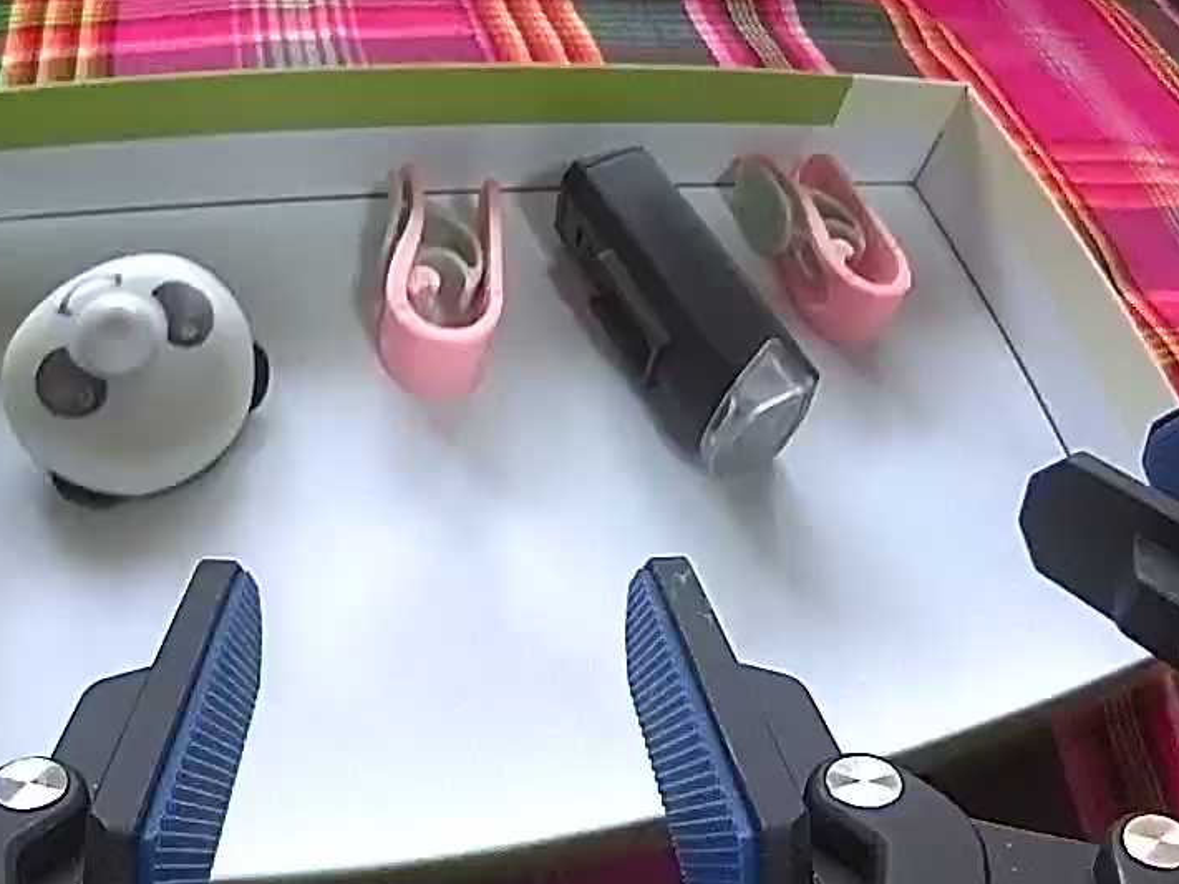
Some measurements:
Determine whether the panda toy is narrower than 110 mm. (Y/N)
Y.
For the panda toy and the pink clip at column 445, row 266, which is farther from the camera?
The pink clip.
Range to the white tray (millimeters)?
Approximately 171 mm.
